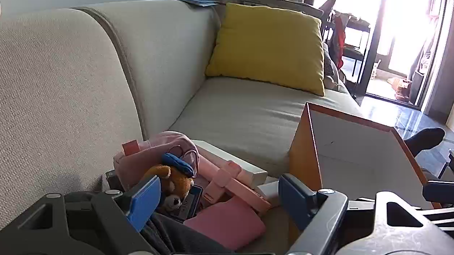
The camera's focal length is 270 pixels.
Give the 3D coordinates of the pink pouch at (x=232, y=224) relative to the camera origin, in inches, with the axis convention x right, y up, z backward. (0.5, -5.7, -13.8)
